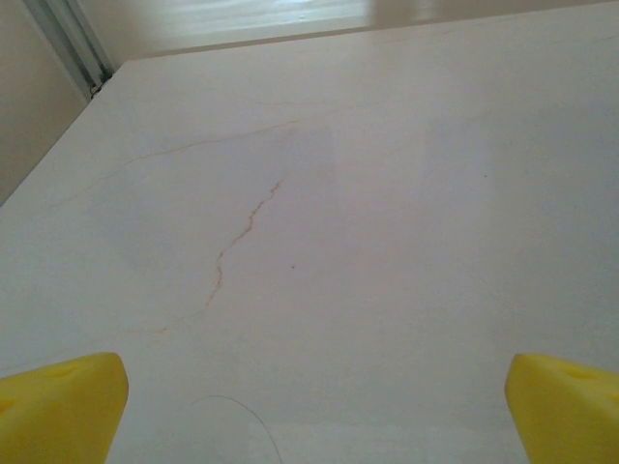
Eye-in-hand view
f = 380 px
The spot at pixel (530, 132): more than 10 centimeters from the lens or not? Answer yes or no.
yes
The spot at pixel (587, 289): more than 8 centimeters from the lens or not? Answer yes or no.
yes
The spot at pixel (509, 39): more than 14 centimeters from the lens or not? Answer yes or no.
yes
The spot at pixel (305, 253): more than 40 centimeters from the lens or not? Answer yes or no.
no
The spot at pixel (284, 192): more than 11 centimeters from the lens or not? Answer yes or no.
yes
